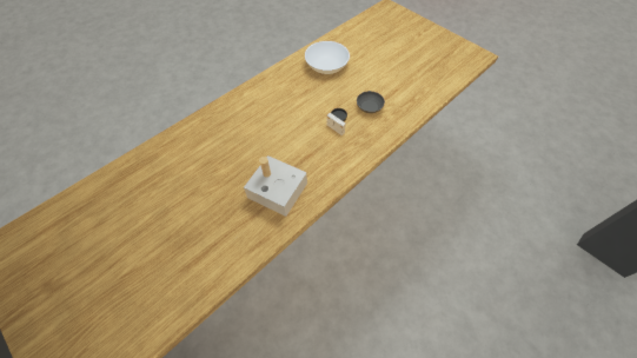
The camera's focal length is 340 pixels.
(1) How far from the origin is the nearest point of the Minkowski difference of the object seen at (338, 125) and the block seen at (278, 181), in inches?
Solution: 7.7
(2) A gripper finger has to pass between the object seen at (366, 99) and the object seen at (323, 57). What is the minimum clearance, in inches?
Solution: 4.8
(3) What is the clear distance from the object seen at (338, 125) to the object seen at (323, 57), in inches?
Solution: 7.4
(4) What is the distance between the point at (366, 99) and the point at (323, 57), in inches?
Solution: 10.1
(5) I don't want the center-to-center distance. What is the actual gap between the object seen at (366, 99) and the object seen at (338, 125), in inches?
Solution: 3.6
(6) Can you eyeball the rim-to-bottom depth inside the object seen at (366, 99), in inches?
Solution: 1.0
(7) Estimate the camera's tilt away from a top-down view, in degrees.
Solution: 32
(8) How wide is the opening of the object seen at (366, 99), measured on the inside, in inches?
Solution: 3.4
